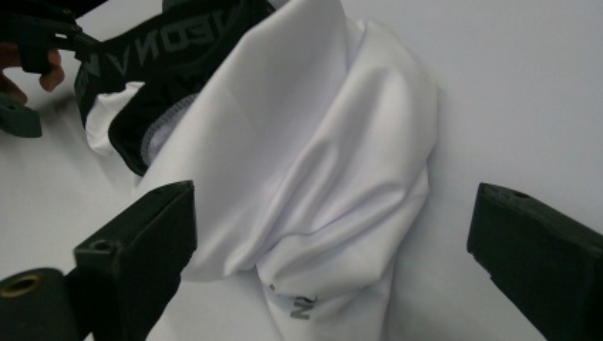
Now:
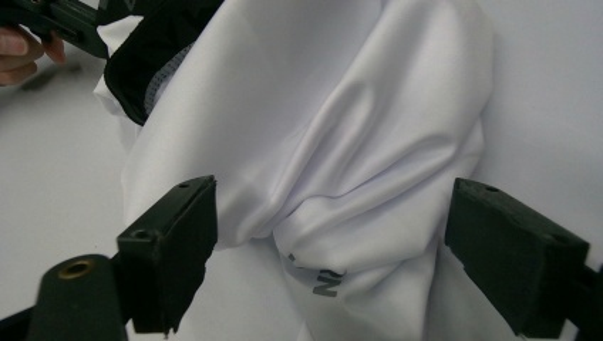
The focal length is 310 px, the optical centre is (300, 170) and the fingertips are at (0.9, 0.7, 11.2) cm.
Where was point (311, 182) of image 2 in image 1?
[288, 221]
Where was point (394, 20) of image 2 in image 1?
[354, 87]
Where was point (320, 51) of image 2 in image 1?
[294, 113]
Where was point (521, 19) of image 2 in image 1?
[460, 77]
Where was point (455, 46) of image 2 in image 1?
[404, 107]
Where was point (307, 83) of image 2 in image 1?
[283, 139]
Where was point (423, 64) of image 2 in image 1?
[377, 124]
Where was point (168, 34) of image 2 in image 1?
[162, 94]
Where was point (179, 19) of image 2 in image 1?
[173, 83]
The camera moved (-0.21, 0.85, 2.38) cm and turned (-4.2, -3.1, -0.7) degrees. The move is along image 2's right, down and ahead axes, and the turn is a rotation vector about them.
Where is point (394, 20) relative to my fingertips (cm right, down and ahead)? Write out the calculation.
In image 1: (354, 87)
Lens distortion: small
Corrected for the turn = (354, 87) rotated by (4.2, 3.1, 0.7) degrees = (374, 62)
Disparity in y = 62 - 20 = 42 px
Pixels from centre = 62 - 170 = -108 px
Depth = (focal length · move down - pixels from centre · move ahead) / disparity = (310 · 0.85 - (-108) · 2.38) / 42 = (263.5 - (-257.04)) / 42 = 520.54 / 42 = 12.4 cm
Right of the camera = (x - centre x) · depth / focal length = (394 - 300) · 12.4 / 310 = 3.8 cm
Down from the camera = (y - centre y) · depth / focal length = (20 - 170) · 12.4 / 310 = -6.0 cm
Offset = (right, down, depth) - fingertips = (3.8, -6.0, 12.4) - (0.9, 0.7, 11.2) = (2.9, -6.7, 1.2) cm
Would the fingertips close on that exact spot? no
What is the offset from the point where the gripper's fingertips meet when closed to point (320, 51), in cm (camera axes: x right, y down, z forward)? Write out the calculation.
In image 1: (294, 113)
Lens distortion: small
Corrected for the turn = (294, 113) rotated by (4.2, 3.1, 0.7) degrees = (312, 89)
Disparity in y = 89 - 51 = 38 px
Pixels from centre = 89 - 170 = -81 px
Depth = (focal length · move down - pixels from centre · move ahead) / disparity = (310 · 0.85 - (-81) · 2.38) / 38 = (263.5 - (-192.78)) / 38 = 456.28 / 38 = 12.0 cm
Right of the camera = (x - centre x) · depth / focal length = (320 - 300) · 12.0 / 310 = 0.8 cm
Down from the camera = (y - centre y) · depth / focal length = (51 - 170) · 12.0 / 310 = -4.6 cm
Offset = (right, down, depth) - fingertips = (0.8, -4.6, 12.0) - (0.9, 0.7, 11.2) = (-0.1, -5.3, 0.8) cm
Would the fingertips close on that exact spot? no
